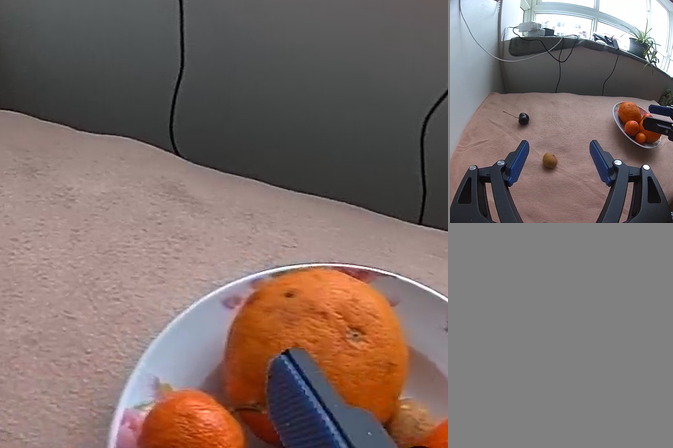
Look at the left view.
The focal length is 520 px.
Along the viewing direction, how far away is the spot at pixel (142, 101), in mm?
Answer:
Depth: 495 millimetres.
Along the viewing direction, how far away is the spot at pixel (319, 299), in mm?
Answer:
Depth: 187 millimetres.
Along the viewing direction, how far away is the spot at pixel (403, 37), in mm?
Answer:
Depth: 377 millimetres.
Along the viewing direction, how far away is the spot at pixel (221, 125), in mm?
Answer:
Depth: 480 millimetres.
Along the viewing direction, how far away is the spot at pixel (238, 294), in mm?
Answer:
Depth: 232 millimetres.
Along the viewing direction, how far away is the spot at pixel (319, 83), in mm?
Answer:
Depth: 423 millimetres.
